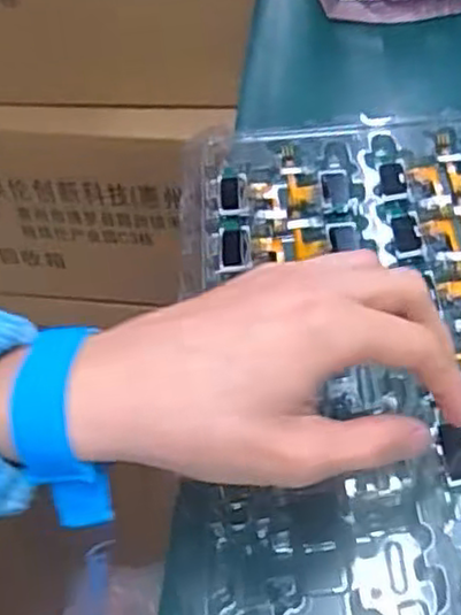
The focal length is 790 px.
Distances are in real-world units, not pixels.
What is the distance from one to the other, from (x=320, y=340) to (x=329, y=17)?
1.267 feet

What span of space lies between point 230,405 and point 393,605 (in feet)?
0.367

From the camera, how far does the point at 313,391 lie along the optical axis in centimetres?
27.5

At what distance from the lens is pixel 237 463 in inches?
10.59

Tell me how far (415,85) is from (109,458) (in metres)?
0.425

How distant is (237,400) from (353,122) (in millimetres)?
270

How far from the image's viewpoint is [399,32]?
1.891 feet

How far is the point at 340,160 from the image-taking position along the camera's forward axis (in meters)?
0.465

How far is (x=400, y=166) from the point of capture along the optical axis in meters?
0.457

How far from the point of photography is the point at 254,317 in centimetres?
27.8

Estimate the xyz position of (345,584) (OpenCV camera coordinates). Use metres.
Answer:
(0.046, 0.110, 0.307)

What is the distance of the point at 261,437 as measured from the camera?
26.5cm

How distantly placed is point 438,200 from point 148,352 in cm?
23.1

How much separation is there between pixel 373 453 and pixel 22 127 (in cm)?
65.4

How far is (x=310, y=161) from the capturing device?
1.545ft

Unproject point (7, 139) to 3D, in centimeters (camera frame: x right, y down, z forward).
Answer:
(-22.9, -17.3, 84.1)

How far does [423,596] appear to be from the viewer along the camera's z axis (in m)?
0.302

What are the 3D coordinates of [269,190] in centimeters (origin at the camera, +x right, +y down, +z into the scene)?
(2.4, -6.8, 46.1)
